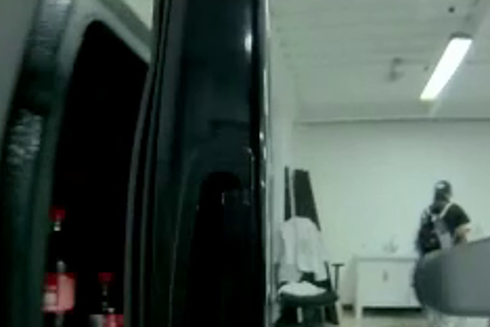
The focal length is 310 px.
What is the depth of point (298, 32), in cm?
309.9
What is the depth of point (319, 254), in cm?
335.5
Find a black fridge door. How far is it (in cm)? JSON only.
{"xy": [212, 131], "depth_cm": 11.1}
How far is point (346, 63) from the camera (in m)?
3.655
